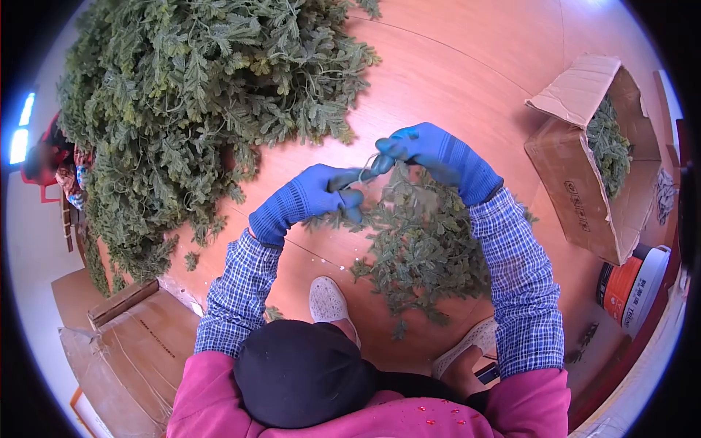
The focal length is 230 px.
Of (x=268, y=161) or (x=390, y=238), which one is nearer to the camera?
(x=390, y=238)

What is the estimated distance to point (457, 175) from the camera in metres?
0.247

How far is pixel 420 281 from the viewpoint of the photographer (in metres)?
0.459

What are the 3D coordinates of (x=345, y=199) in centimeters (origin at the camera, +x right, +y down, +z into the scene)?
(-0.9, -2.8, 30.9)

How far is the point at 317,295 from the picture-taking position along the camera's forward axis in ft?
1.689

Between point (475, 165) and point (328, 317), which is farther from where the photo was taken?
point (328, 317)

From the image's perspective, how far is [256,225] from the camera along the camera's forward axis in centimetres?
26.6

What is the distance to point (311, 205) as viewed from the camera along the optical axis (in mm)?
274

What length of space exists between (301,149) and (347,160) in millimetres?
112

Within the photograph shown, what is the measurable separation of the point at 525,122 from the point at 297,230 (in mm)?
619

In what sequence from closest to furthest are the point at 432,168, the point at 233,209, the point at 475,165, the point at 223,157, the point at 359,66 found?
the point at 475,165 < the point at 432,168 < the point at 359,66 < the point at 223,157 < the point at 233,209

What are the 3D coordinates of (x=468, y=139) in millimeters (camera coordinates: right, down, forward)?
(256, -177, 430)

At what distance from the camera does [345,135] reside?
435 millimetres

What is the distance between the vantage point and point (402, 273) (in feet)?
1.500

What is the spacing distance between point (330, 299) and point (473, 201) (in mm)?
390

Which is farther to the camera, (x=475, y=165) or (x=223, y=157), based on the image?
(x=223, y=157)

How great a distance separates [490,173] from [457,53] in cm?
38.5

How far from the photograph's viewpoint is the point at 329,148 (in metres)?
0.482

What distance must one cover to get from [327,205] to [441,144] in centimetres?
16.1

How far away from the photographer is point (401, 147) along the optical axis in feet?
0.845

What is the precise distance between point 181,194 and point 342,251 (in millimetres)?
485

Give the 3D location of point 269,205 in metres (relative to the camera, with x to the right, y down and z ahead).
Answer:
(-0.104, -0.018, 0.268)

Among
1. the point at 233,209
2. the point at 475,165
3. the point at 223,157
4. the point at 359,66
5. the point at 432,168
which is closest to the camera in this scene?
the point at 475,165
